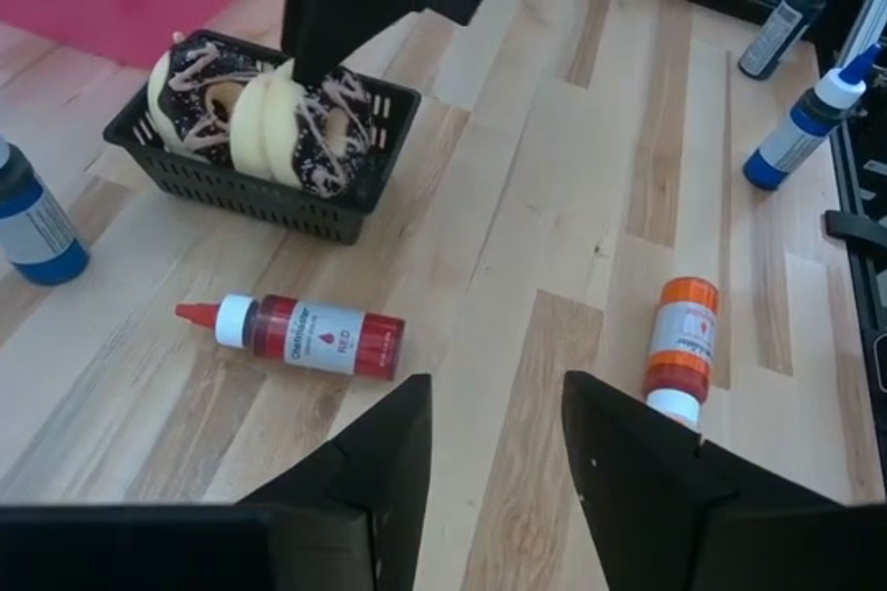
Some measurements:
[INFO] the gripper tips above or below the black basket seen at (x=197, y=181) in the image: below
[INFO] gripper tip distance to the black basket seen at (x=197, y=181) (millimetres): 271
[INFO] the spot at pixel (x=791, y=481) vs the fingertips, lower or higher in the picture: lower
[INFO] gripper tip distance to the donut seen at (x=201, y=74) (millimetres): 298
